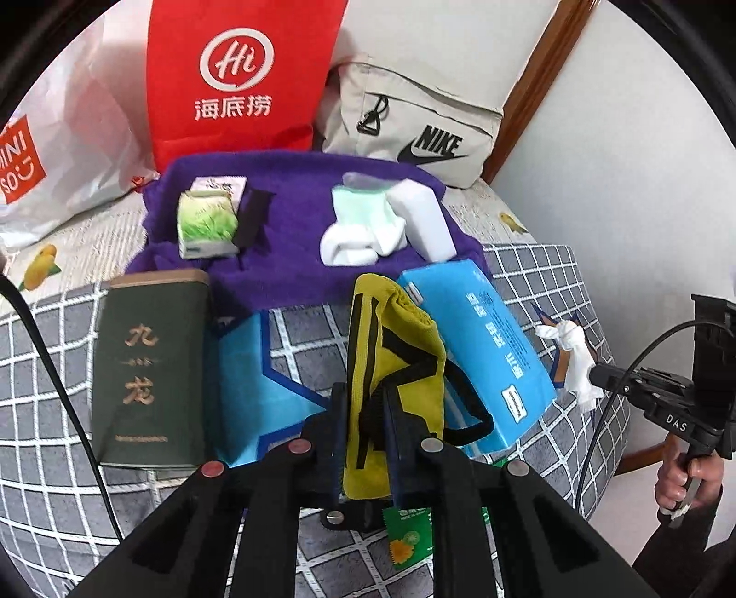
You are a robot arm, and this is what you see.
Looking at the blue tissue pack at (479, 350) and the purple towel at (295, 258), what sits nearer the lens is the blue tissue pack.
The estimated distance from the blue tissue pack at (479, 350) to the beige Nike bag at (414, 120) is 13.2 inches.
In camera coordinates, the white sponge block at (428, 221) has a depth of 9.7 inches.
